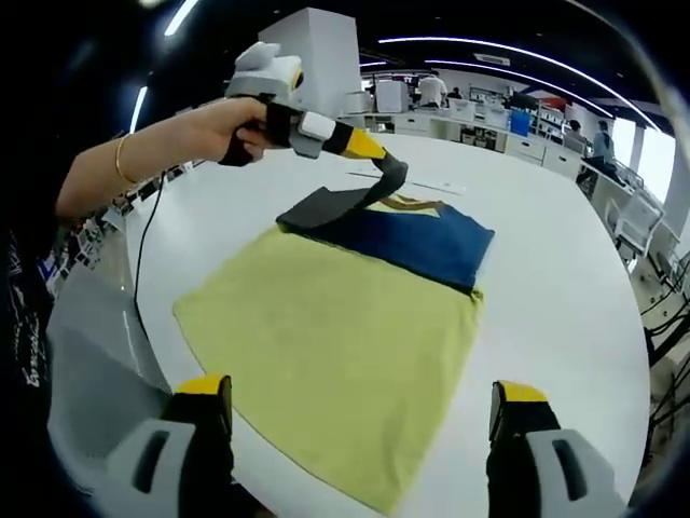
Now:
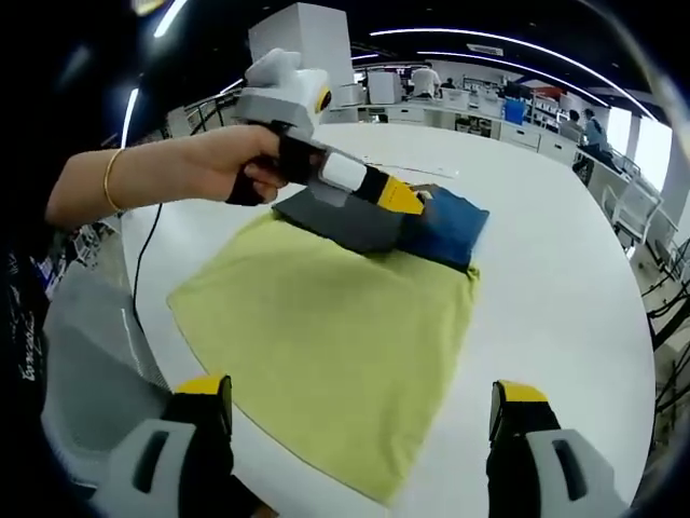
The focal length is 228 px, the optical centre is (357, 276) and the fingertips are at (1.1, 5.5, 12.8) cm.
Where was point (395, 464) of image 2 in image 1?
[396, 476]
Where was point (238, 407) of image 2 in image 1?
[240, 415]
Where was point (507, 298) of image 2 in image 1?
[508, 320]
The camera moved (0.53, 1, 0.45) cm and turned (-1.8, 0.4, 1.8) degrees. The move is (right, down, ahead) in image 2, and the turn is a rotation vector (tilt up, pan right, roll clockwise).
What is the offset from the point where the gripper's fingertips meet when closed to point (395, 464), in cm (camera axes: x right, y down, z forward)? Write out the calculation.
Same point in image 1: (396, 476)
Lens distortion: too large to triangulate
Depth by eye ≈ 11.8 cm
Right of the camera ≈ 2.7 cm
Down from the camera ≈ 13.3 cm
From the fingertips = (right, down, depth) - fingertips = (2.7, 13.3, 11.8) - (1.1, 5.5, 12.8) = (1.6, 7.8, -1.0) cm
Between the fingers? no
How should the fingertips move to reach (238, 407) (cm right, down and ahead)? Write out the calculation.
Same point in image 1: (240, 415)
Lens distortion: too large to triangulate
Depth by eye ≈ 15.5 cm
Right of the camera ≈ -10.4 cm
Down from the camera ≈ 11.4 cm
From the fingertips = (right, down, depth) - fingertips = (-10.4, 11.4, 15.5) - (1.1, 5.5, 12.8) = (-11.5, 5.9, 2.7) cm
Between the fingers? no
